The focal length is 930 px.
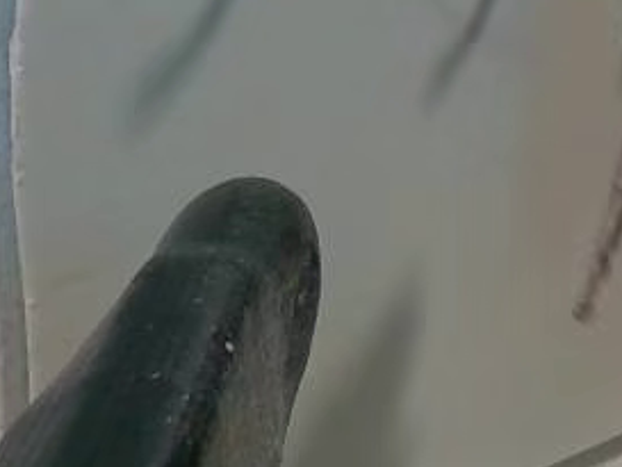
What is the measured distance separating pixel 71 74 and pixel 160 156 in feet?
0.070

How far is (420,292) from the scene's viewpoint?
21.4cm

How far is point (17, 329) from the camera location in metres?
0.166

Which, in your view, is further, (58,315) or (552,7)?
(552,7)

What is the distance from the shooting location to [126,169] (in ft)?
0.541

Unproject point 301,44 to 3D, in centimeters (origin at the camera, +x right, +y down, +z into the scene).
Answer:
(-0.2, -3.6, 17.4)

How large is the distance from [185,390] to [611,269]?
0.673 ft

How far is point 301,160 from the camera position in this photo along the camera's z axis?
0.183m

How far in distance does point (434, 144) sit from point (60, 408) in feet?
0.467

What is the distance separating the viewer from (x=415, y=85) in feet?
0.631

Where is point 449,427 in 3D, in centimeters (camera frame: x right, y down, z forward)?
(3.5, 4.9, 23.6)

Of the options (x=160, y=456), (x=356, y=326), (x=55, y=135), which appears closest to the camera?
(x=160, y=456)

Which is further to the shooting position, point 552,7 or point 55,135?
point 552,7

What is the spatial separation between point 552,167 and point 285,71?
0.271 feet

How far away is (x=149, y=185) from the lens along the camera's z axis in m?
0.168

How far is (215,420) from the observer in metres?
0.067

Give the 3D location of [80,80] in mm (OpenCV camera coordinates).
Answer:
(-37, -25, 156)

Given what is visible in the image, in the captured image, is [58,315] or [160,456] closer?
[160,456]

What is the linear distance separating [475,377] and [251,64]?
107 mm

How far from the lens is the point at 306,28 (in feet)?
0.570

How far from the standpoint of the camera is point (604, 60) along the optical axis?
0.222 m

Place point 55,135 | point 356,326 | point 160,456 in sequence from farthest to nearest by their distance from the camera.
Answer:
1. point 356,326
2. point 55,135
3. point 160,456

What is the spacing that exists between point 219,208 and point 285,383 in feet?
0.063
